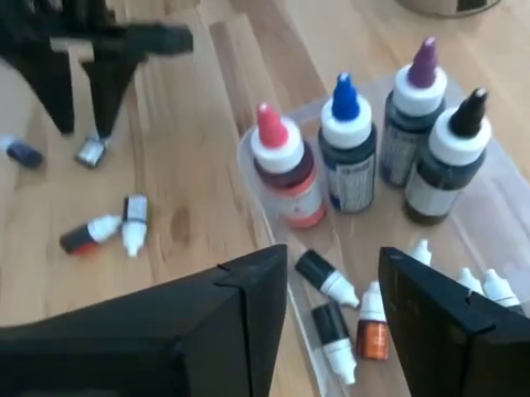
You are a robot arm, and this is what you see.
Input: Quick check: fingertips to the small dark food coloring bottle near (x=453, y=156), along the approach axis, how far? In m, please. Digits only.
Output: 0.084
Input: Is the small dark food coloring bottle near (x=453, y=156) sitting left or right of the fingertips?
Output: right
